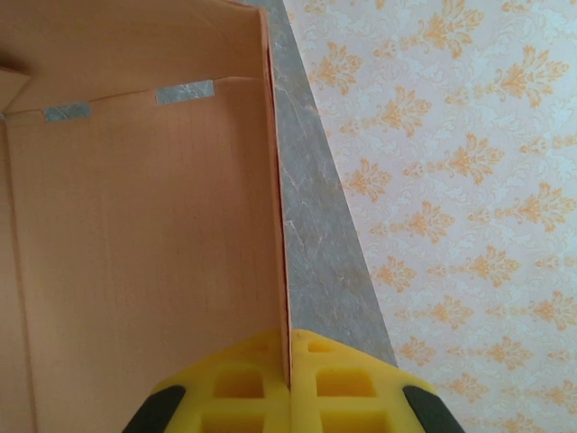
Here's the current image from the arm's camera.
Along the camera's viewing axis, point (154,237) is 14.8 centimetres out.
